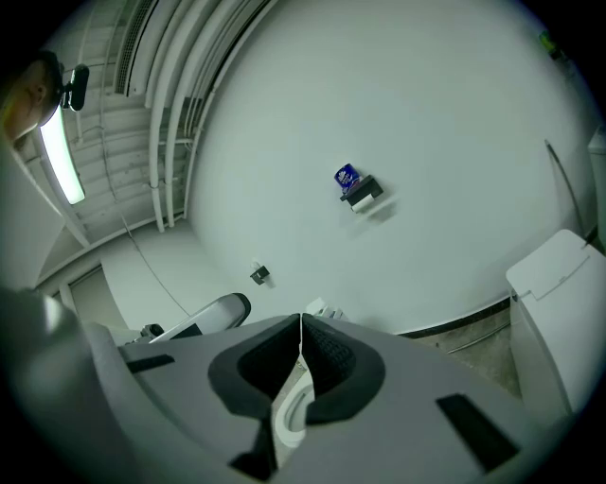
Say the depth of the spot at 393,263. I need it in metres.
approx. 0.700 metres

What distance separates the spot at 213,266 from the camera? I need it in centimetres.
approx. 203.5 centimetres

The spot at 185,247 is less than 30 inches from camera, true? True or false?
false

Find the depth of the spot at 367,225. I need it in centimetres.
approx. 70.0 centimetres

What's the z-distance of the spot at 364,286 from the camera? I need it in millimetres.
approx. 851 millimetres

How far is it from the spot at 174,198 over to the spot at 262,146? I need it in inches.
approx. 80.2 inches

